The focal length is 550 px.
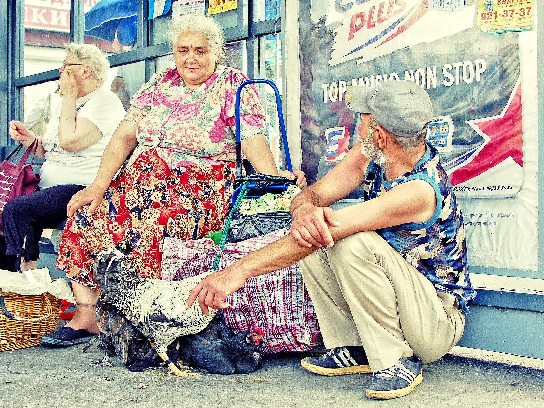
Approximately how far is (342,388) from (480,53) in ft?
5.40

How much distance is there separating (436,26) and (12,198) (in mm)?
3035

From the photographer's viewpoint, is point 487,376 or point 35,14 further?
point 35,14

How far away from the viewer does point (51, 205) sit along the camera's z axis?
357 centimetres

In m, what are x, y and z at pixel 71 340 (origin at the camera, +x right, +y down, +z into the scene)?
(-1.14, 0.77, 3.11)

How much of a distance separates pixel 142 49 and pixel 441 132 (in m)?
2.72

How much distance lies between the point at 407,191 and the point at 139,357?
4.70 feet

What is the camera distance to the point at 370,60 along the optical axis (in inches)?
119

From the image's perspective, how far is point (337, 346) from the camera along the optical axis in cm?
242

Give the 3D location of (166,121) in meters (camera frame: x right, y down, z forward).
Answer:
(-0.65, -0.50, 3.36)

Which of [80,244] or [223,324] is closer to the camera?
[223,324]

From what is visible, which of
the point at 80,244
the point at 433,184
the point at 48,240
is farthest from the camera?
the point at 48,240

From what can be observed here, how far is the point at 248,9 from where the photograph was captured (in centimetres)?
384

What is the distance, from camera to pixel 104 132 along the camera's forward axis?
3901 mm

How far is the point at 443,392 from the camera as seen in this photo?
222cm

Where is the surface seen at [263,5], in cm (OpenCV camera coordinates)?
(-6, -136, 377)

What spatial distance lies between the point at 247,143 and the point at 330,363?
1358mm

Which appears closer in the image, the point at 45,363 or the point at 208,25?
the point at 45,363

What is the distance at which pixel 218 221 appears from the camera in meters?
3.21

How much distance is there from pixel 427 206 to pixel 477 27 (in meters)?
0.99

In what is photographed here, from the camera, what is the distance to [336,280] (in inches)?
94.8

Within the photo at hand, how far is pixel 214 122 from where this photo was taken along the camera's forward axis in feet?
10.8

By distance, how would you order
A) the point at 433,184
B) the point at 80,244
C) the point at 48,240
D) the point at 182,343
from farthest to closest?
the point at 48,240, the point at 80,244, the point at 182,343, the point at 433,184
